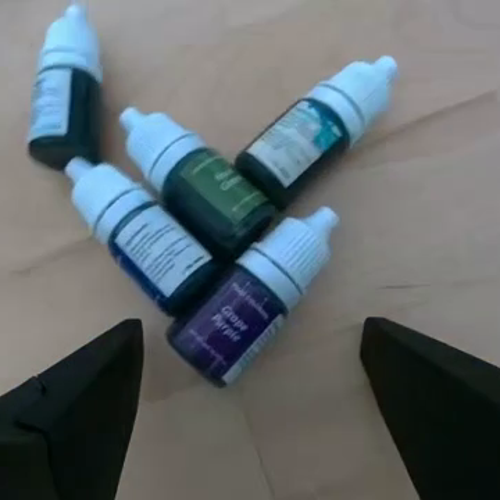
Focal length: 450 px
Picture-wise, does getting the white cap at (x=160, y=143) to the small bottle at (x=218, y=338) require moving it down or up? down
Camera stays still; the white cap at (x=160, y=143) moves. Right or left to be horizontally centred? right
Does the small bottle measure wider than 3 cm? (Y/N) N
